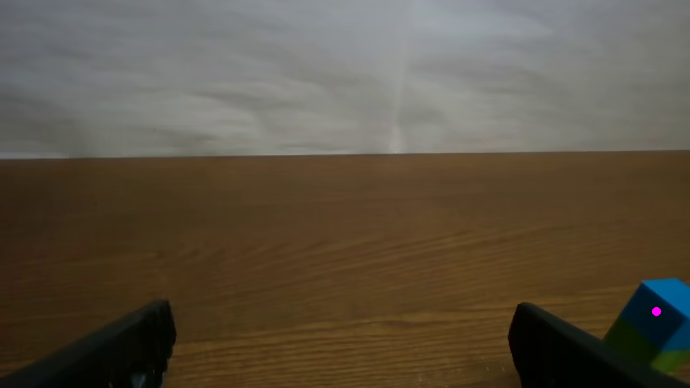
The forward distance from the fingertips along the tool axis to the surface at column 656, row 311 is 3.0 in.
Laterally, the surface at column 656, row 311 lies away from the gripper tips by 6.4 in right.
